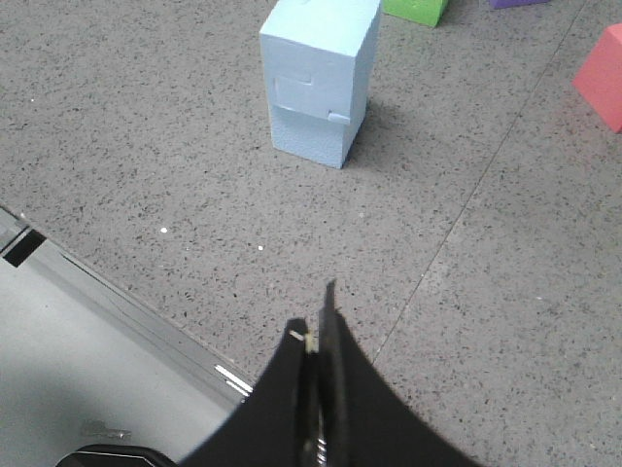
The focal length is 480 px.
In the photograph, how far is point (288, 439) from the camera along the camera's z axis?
0.068 meters

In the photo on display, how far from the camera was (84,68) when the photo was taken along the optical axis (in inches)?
17.14

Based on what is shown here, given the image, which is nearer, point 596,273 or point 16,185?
point 596,273

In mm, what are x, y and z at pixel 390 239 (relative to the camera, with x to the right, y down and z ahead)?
(61, 13, 352)

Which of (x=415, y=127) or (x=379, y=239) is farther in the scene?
(x=415, y=127)

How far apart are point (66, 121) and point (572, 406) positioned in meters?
0.429

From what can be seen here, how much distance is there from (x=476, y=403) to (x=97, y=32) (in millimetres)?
450

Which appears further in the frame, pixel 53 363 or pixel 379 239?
pixel 53 363

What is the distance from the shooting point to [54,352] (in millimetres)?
1059

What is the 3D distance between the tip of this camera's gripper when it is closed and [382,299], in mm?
219

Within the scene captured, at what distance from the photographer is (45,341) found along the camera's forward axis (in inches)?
42.19

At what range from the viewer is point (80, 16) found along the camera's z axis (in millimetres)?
469

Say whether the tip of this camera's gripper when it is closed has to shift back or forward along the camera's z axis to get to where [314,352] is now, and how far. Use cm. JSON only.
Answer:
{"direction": "back", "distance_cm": 1.8}

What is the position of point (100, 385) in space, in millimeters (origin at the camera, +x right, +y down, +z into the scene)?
(-441, 348, 1028)

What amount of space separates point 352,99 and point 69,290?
3.383 feet

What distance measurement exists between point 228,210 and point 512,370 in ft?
0.734

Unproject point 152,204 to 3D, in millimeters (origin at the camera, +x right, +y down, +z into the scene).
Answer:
(-119, -13, 366)

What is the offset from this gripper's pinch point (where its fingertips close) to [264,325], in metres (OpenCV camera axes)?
(-0.032, 0.037, 0.204)

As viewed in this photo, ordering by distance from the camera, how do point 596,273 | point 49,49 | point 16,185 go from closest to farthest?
point 596,273 → point 16,185 → point 49,49

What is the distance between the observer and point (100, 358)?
1054 millimetres

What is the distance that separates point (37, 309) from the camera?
1.105 meters

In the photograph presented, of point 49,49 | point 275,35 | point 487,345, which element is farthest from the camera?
point 49,49

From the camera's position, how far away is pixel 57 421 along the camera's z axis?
99.2cm

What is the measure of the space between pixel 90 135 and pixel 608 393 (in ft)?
1.374

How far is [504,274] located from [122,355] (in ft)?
3.073

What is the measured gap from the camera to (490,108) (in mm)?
415

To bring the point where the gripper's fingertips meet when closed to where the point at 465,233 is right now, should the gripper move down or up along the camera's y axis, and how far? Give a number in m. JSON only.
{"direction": "up", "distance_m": 0.023}
